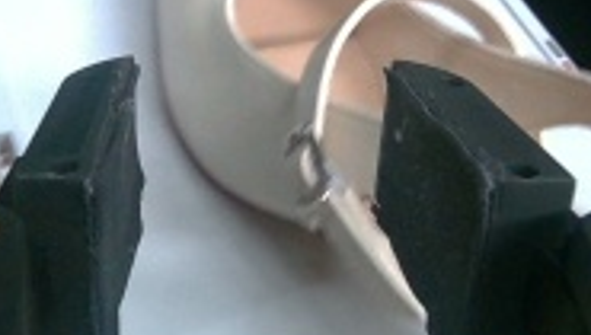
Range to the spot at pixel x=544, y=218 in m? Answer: Somewhere near 0.078 meters.
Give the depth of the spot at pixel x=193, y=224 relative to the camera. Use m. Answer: About 0.193 meters.
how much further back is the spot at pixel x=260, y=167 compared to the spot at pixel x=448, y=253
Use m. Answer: 0.101 meters farther.
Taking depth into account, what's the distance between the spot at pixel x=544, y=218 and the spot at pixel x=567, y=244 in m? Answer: It comes to 0.003 meters.
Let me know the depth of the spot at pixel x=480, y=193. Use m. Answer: 0.078 meters or so.
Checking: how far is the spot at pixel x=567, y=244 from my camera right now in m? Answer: Its depth is about 0.078 meters.
